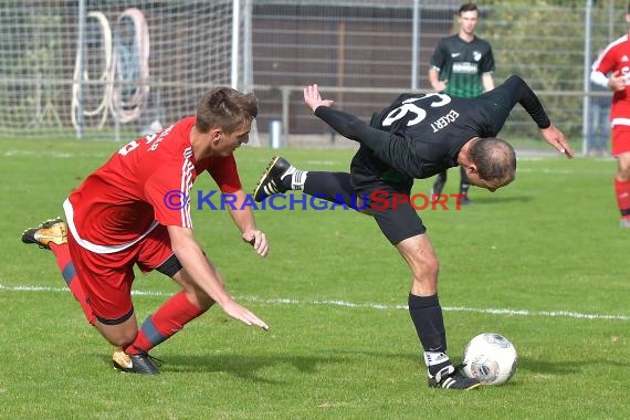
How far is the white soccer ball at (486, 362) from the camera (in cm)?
1360.2
